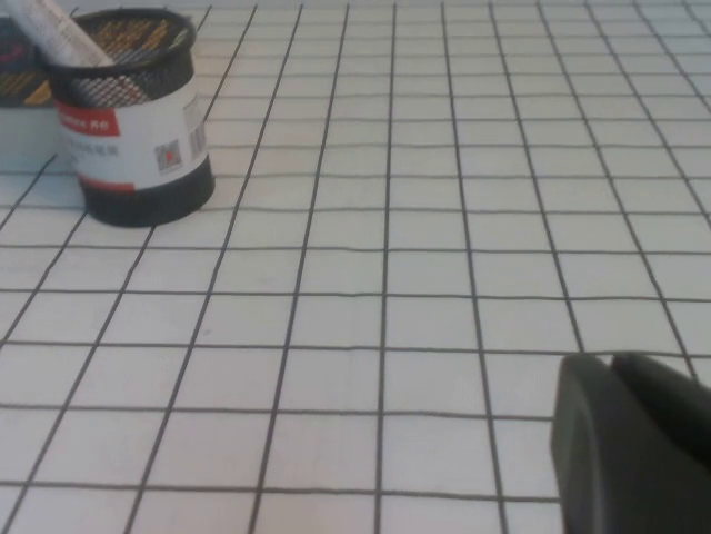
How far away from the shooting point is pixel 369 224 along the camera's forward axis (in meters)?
0.412

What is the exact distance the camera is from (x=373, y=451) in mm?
287

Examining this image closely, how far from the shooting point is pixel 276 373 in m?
0.322

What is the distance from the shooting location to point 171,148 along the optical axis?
15.69 inches

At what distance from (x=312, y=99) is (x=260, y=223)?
16.8cm

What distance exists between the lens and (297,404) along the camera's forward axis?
1.008 ft

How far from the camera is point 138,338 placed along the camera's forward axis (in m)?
0.343

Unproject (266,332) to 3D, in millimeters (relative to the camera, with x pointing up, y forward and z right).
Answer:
(-29, 343, -41)

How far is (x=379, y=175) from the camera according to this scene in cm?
45.3

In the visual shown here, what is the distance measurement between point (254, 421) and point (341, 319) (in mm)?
74

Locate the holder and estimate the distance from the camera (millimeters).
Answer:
(131, 111), 373 millimeters

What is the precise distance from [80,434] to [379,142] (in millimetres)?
287

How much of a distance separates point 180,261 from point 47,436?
0.411 feet

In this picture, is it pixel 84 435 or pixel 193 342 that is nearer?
pixel 84 435

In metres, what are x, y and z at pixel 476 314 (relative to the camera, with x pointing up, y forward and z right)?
(-0.021, 0.348, 0.067)

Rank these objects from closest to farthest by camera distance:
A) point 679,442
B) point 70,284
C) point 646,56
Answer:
point 679,442 → point 70,284 → point 646,56

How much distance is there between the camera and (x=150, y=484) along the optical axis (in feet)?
0.912

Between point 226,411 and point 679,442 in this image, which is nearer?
point 679,442

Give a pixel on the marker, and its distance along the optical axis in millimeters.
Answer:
[61,31], 380 millimeters
